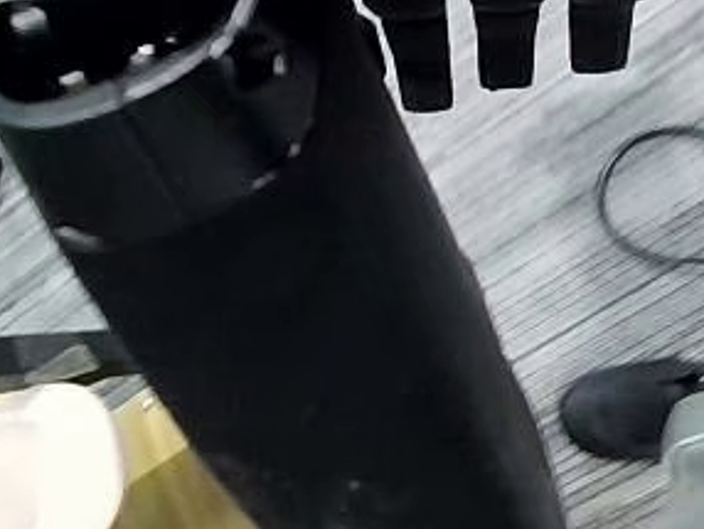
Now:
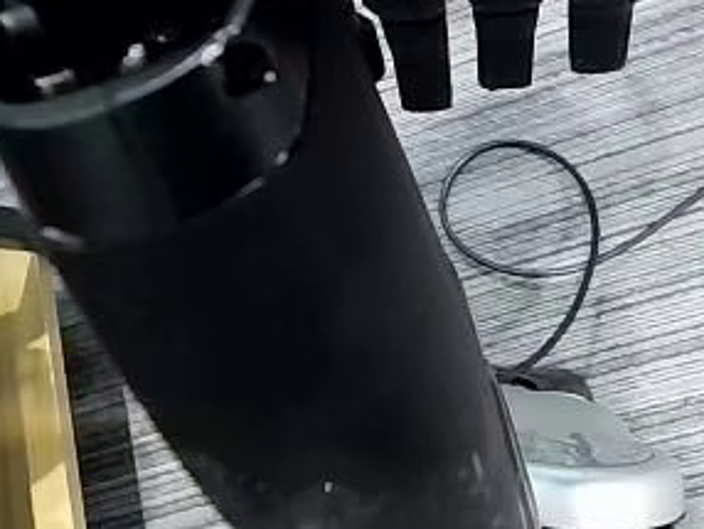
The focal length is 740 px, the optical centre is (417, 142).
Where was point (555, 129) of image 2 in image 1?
[697, 105]
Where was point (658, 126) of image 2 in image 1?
out of view
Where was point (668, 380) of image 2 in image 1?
out of view
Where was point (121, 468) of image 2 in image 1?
out of view
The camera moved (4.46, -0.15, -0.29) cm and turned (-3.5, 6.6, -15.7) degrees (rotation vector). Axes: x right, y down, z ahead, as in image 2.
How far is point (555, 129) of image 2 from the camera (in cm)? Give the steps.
Match in image 1: (697, 105)
Lens distortion: small
Corrected for the turn = (697, 105) rotated by (3.5, -6.6, 15.7) degrees = (610, 126)
Disparity in x = 610 − 555 = 55 px
Pixels from centre = 610 − 417 = 193 px
Depth = (focal length × move right − pixels from centre × move ahead) / disparity = (740 × 4.46 − 193 × (-0.29)) / 55 = (3300.4 − (-55.97)) / 55 = 3356.37 / 55 = 61.0 cm
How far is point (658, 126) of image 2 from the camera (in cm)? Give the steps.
Match in image 1: out of view, so can't triangulate
Estimated depth ≈ 60.1 cm
